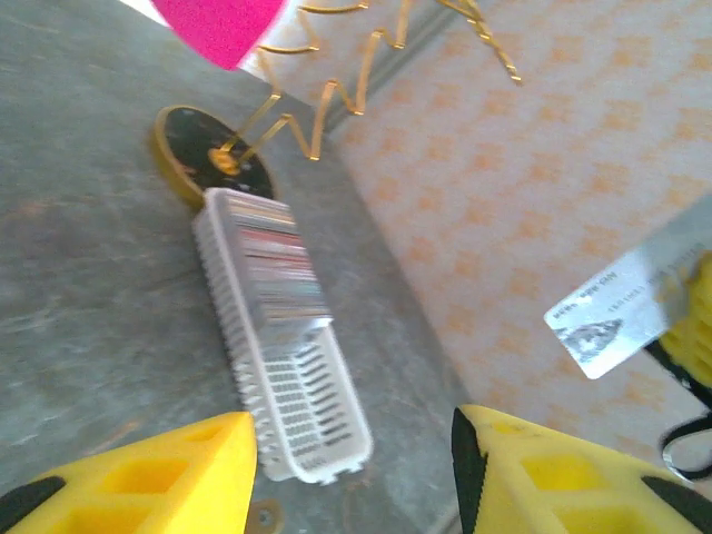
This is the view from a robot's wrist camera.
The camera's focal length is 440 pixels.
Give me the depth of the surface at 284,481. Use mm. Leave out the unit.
344
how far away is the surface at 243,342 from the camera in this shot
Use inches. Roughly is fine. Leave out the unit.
14
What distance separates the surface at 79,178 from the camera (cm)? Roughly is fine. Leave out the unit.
35
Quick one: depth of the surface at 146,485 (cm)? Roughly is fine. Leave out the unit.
7
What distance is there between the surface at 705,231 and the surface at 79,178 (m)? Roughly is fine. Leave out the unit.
0.40
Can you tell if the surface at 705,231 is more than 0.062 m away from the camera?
yes
